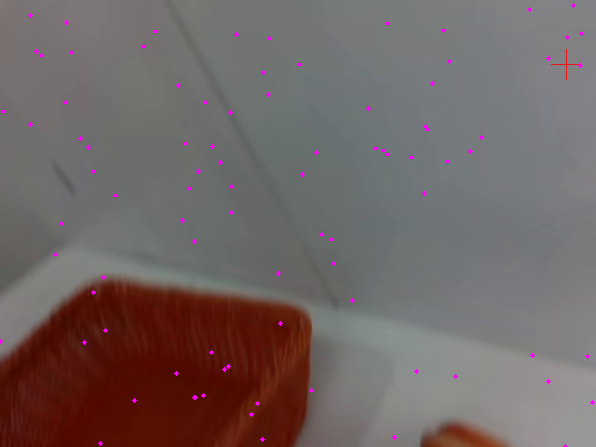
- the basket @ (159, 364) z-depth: 22.9 in
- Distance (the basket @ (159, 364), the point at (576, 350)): 15.2 in
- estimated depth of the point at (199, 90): 18.4 in
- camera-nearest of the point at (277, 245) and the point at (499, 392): the point at (499, 392)
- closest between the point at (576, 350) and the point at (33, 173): the point at (576, 350)
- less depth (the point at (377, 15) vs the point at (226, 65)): the point at (377, 15)
